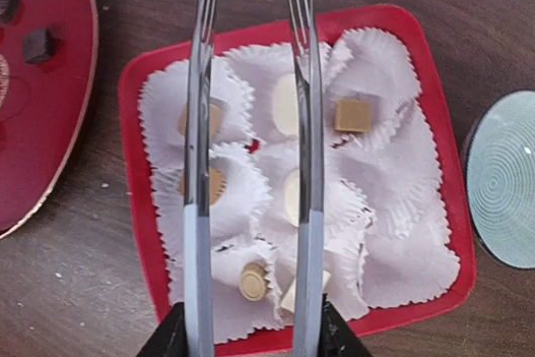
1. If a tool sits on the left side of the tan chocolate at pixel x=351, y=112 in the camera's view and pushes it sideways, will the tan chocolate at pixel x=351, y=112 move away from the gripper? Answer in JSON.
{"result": "yes"}
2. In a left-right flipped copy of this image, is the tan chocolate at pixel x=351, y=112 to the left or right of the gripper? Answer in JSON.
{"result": "left"}
